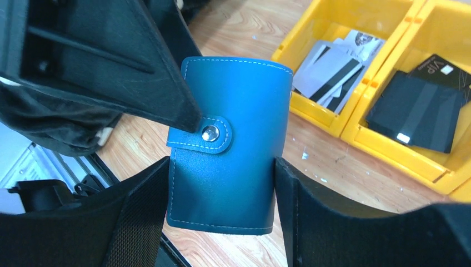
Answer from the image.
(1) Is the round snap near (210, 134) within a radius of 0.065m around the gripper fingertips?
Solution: Yes.
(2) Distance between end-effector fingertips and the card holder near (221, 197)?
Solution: 1.1in.
